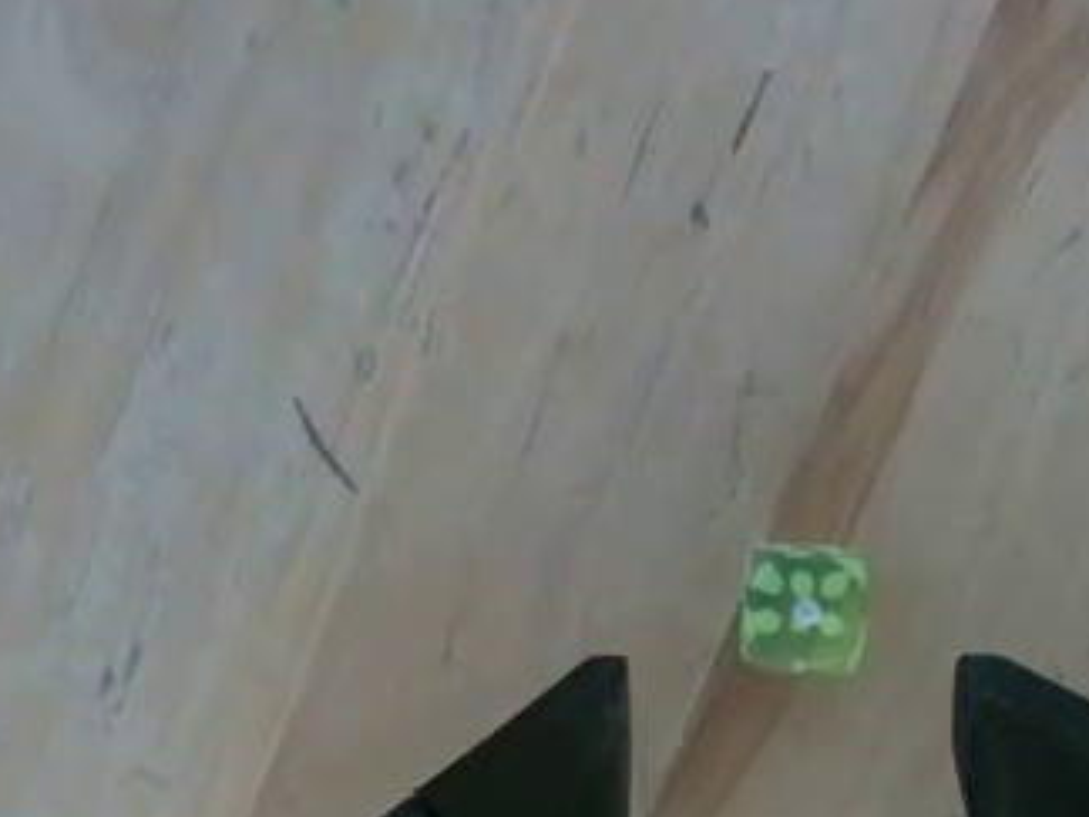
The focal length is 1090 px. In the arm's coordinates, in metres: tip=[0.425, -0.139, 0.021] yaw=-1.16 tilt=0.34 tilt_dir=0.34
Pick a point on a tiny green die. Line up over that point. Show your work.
Tiny green die: pixel (804, 613)
Where the gripper would land: (772, 657)
Gap right in the picture ≈ 0.003 m
Gap up in the picture ≈ 0.005 m
Picture right, in the arm's axes = (cos(yaw), sin(yaw)) = (cos(-1.16), sin(-1.16)) = (0.399, -0.917)
Picture up, in the arm's axes = (-sin(yaw), cos(yaw)) = (0.917, 0.399)
Move = gap right · picture right + gap up · picture up = 0.003 · (0.399, -0.917) + 0.005 · (0.917, 0.399) = (0.006, -0.001) m
Goal = tip + move = (0.425, -0.139) + (0.006, -0.001) = (0.431, -0.140) m
Length of the move = √(0.006² + (-0.001)²) = 0.006 m
Already lined up (within 0.02 m)? 0.006 < 0.02, so yes
